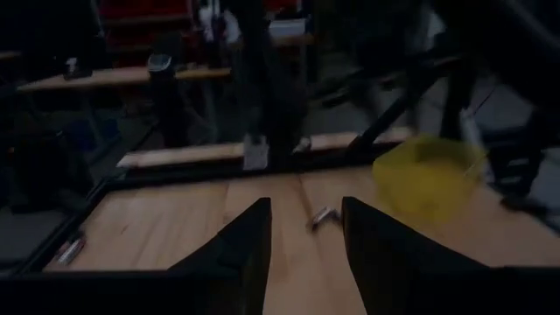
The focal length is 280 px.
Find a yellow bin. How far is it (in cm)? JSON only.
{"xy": [424, 192], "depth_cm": 43.8}
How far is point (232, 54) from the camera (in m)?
2.42
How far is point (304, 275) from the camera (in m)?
0.35
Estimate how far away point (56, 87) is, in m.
2.39
